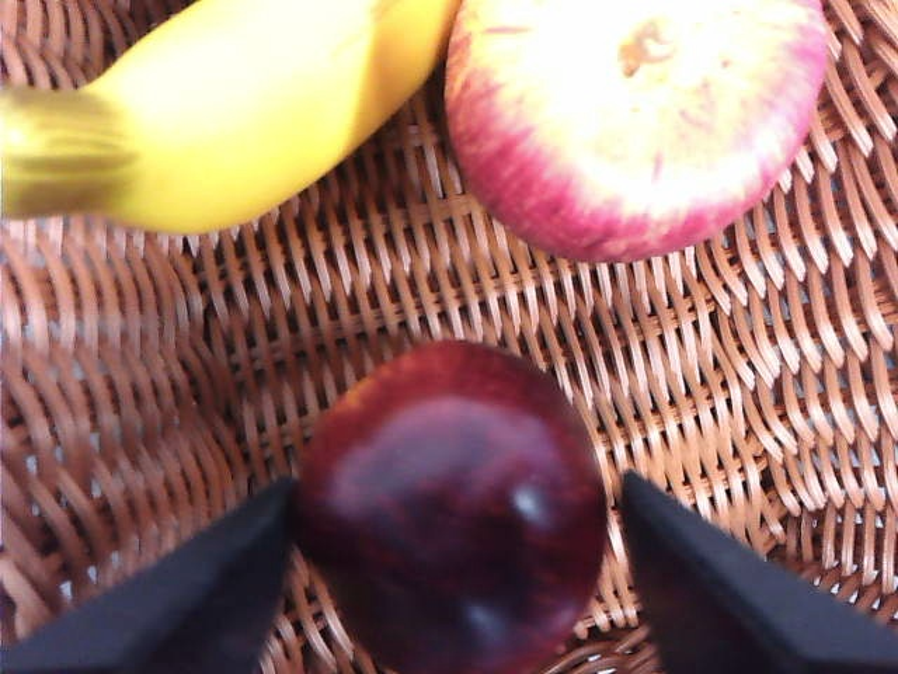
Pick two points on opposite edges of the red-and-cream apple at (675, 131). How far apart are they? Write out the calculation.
Real size ~ 6.3 cm
Edge pixels: (449, 131), (808, 131)
Apparent size = 808 - 449 = 359 px
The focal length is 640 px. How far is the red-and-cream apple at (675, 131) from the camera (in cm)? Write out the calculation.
Depth = focal length * real size / apparent size = 640 * 6.3 / 359 = 11.2 cm
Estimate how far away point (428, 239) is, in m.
0.168
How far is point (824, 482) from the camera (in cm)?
16.0
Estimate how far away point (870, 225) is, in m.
0.137
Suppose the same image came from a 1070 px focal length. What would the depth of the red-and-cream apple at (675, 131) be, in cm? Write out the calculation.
Depth = focal length * real size / apparent size = 1070 * 6.3 / 359 = 18.8 cm
